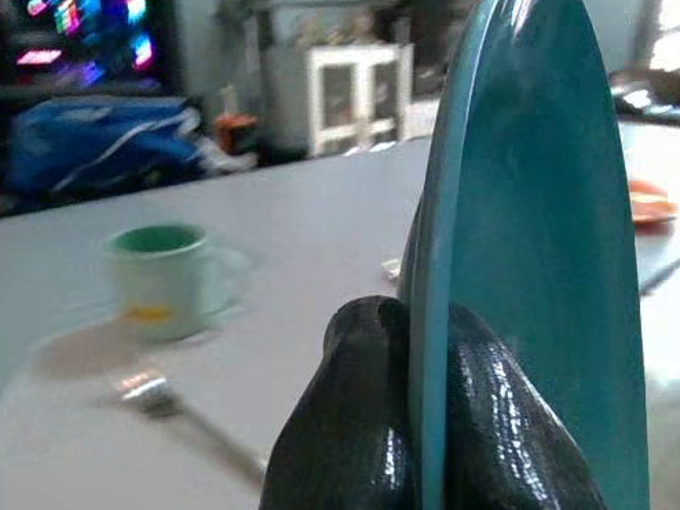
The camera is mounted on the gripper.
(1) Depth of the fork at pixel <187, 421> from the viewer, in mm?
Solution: 385
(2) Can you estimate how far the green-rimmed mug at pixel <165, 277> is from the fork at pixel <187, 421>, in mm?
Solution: 126
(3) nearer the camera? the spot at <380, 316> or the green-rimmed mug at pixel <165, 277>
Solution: spot at <380, 316>
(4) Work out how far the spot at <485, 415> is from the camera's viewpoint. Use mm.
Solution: 62
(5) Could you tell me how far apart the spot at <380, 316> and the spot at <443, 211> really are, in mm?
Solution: 16
